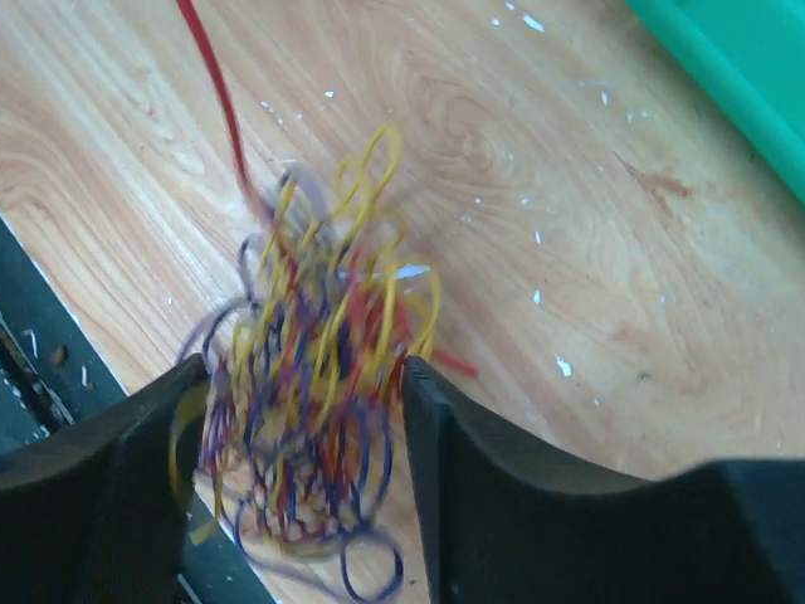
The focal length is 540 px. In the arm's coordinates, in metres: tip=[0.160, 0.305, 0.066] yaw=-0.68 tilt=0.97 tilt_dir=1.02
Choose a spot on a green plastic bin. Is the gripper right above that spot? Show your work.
Green plastic bin: pixel (771, 53)
Going straight down, the gripper lands at: (326, 366)
Gap right in the picture ≈ 0.126 m
Gap up in the picture ≈ 0.086 m
Picture right, in the arm's axes = (cos(yaw), sin(yaw)) = (cos(-0.68), sin(-0.68)) = (0.778, -0.629)
Picture up, in the arm's axes = (-sin(yaw), cos(yaw)) = (0.629, 0.778)
Move = gap right × picture right + gap up × picture up = 0.126 × (0.778, -0.629) + 0.086 × (0.629, 0.778) = (0.152, -0.012) m
New position = tip + move = (0.160, 0.305) + (0.152, -0.012) = (0.312, 0.293) m
Length of the move = √(0.152² + (-0.012)²) = 0.152 m
Lined up (within 0.02 m)? 0.152 ≥ 0.02, so no
